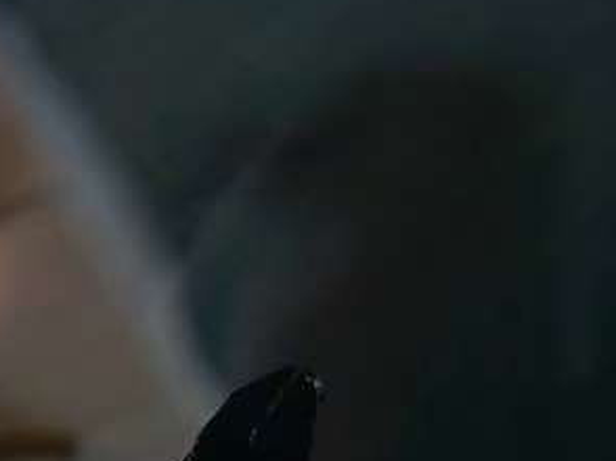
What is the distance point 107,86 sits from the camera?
26.9 cm

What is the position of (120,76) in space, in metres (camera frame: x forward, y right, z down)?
(0.267, -0.053, -0.044)

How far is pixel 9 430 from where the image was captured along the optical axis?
857 mm

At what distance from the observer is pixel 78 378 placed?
0.855 metres

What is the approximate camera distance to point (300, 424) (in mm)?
106

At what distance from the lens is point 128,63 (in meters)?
0.265

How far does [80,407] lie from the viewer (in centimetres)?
84.9

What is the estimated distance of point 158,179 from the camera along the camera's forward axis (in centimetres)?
24.4

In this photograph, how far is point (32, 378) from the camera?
866mm

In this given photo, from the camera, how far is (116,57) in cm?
27.0
